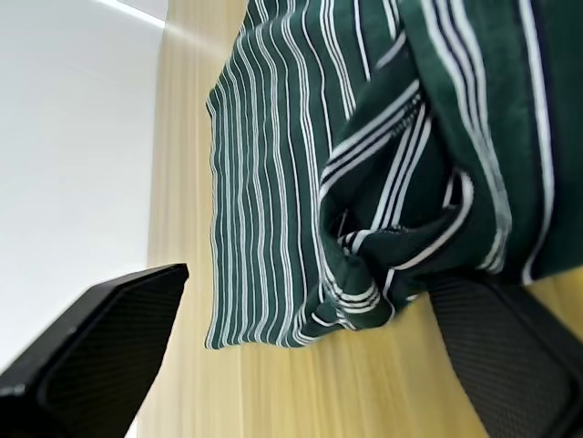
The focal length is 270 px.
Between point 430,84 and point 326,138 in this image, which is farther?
point 326,138

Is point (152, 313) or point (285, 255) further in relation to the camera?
point (285, 255)

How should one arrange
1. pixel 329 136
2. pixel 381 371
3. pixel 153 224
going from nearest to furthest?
pixel 381 371 → pixel 329 136 → pixel 153 224

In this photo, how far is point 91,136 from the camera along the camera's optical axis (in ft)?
2.132

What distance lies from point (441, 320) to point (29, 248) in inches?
28.97

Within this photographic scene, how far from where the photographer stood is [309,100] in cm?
16.7

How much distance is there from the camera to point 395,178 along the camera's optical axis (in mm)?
95

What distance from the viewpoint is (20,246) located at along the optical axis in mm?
535

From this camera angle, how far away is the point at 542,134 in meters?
0.073

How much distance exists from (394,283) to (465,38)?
7.7cm

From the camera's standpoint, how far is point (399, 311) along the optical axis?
0.109m

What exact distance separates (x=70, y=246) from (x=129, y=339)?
2.233 feet

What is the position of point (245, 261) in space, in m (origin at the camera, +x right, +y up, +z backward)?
(-0.041, -0.020, -0.222)

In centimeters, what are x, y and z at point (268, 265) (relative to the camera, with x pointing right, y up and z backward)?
(-2.0, -2.0, -19.1)

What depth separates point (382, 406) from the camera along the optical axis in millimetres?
113

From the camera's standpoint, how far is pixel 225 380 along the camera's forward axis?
0.770 feet

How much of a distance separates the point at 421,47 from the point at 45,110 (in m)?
0.821

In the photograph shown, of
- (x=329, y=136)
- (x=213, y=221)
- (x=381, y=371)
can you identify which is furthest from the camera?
(x=213, y=221)

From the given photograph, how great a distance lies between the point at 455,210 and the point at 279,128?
143 mm

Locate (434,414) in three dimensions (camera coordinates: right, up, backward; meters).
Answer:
(0.048, -0.062, -0.096)

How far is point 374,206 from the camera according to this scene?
0.100 meters

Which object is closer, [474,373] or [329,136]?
[474,373]

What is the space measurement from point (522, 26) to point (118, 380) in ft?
0.438
